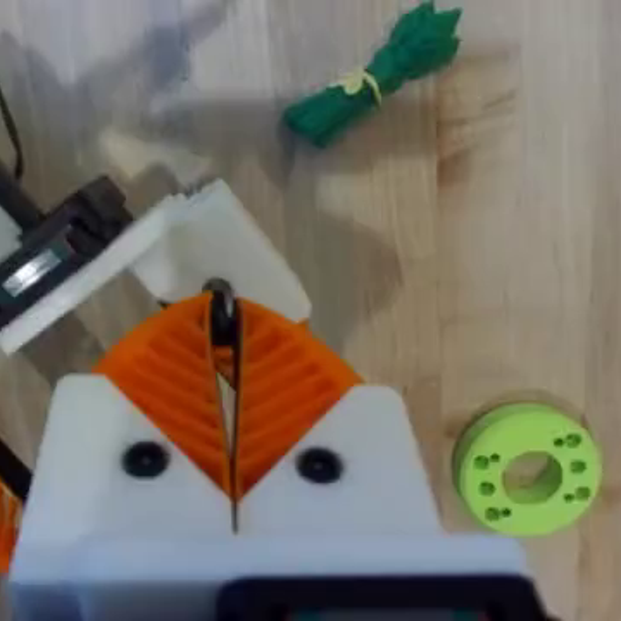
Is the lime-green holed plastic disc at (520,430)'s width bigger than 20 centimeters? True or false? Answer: false
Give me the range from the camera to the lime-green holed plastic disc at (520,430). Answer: 39.1 centimeters
